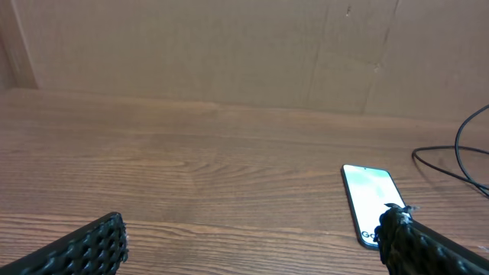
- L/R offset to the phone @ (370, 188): Right: 0.187 m
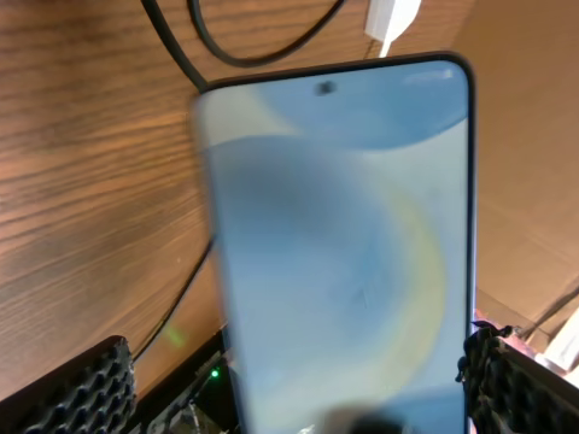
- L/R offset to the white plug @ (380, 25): Right: 0.082 m
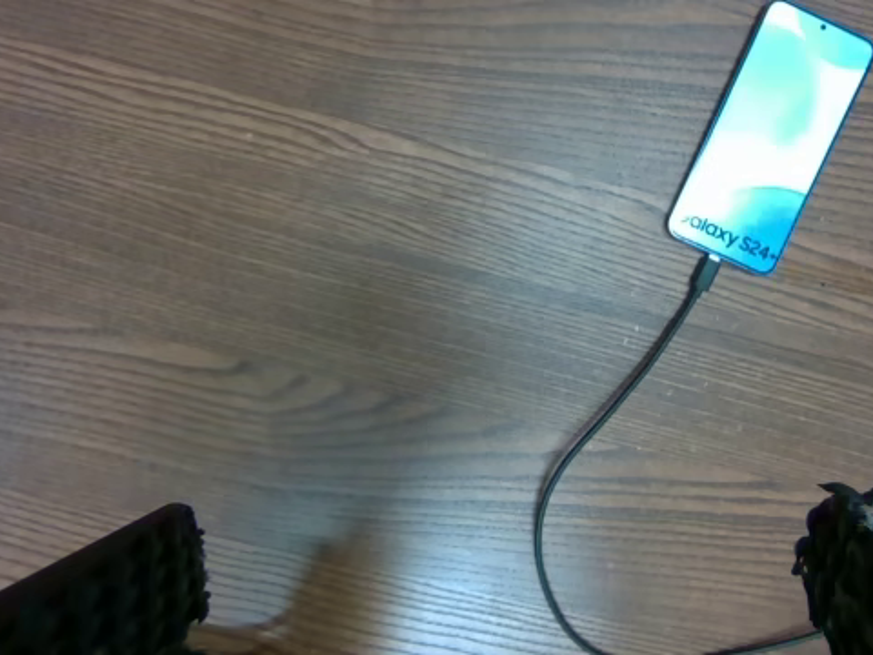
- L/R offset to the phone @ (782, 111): Right: 0.183 m
